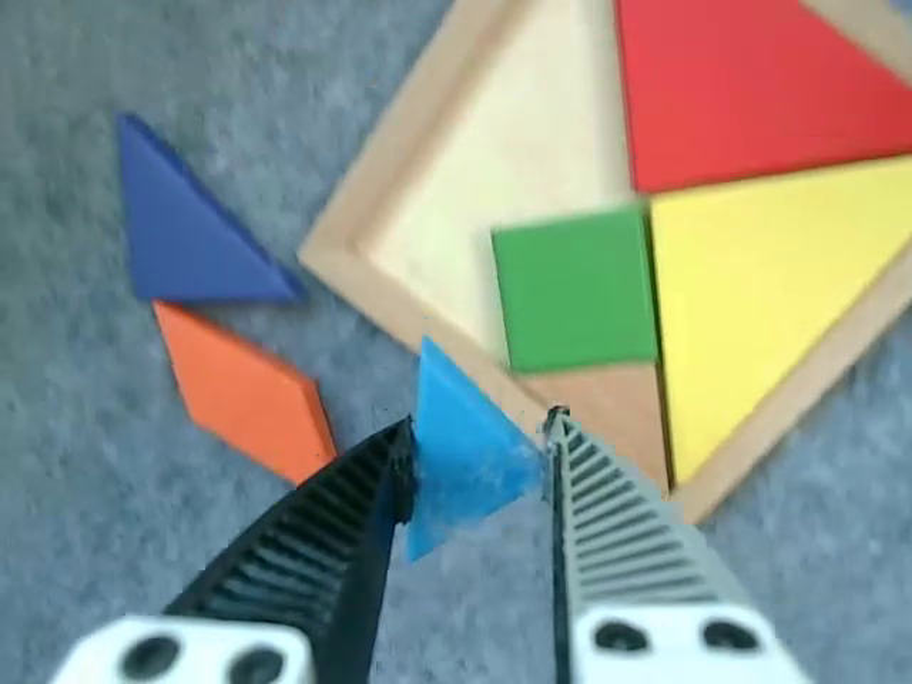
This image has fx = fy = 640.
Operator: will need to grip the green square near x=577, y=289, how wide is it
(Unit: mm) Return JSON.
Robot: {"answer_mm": 36}
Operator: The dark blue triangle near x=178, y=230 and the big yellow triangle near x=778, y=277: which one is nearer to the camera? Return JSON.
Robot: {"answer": "big yellow triangle"}
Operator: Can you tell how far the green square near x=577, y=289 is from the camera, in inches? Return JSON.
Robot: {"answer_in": 6.0}
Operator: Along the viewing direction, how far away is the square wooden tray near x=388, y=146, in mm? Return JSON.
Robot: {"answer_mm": 156}
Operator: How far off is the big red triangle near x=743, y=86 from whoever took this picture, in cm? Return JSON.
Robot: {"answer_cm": 14.0}
